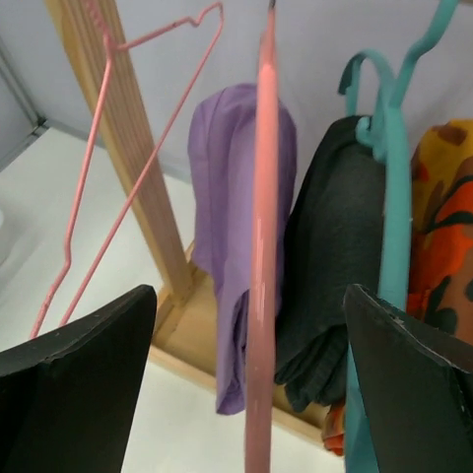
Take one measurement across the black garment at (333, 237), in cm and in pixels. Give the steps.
True size ≈ 27.6 cm
Endpoints: (317, 401), (345, 118)
Size in the image = √((345 - 317)² + (401 - 118)²) = 284 px
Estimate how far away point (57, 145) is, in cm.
85.3
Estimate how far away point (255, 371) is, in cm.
15.4
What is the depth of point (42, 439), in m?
0.070
